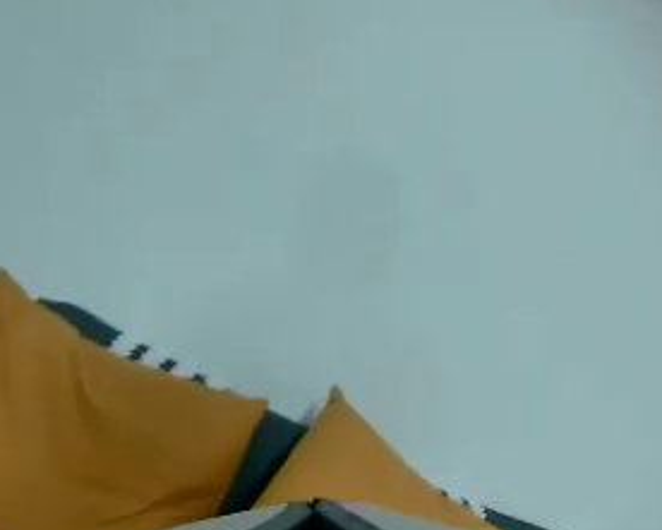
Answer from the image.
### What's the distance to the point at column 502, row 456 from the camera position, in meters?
0.700 m

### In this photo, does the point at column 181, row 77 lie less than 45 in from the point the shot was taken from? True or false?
True

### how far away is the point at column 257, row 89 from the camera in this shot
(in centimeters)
69.6 cm

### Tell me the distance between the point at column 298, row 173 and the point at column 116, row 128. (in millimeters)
384 mm

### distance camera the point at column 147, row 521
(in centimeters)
39.1 cm

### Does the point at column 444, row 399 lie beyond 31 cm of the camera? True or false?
True

